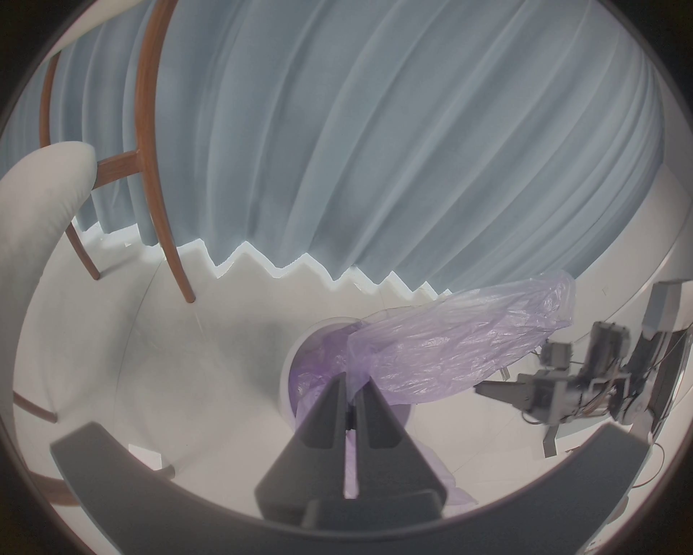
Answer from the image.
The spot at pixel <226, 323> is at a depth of 433 millimetres.
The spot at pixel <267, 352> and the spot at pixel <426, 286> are 734 millimetres apart.
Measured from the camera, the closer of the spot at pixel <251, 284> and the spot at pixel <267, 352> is the spot at pixel <267, 352>.
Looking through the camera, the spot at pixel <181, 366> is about 320 millimetres away.
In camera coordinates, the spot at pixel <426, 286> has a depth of 859 millimetres.
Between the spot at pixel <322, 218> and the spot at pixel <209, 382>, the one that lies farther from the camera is the spot at pixel <322, 218>.
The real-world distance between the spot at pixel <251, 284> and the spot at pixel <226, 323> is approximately 144 millimetres.
